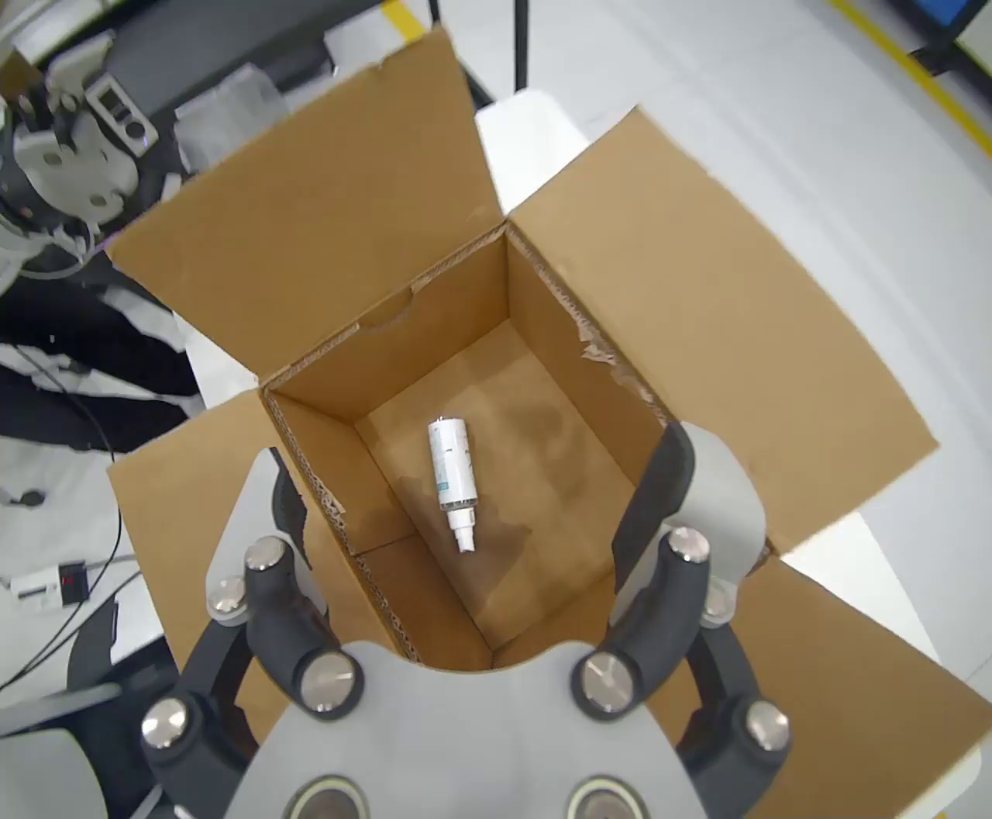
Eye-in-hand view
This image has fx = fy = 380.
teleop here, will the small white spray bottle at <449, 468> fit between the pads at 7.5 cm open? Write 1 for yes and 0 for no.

1

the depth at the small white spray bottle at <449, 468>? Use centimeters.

37.2 cm.

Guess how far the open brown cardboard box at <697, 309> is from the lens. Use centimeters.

24.2 cm.

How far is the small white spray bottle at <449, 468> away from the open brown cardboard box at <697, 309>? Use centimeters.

25.2 cm.

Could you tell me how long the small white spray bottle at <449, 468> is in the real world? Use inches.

5.2 in.

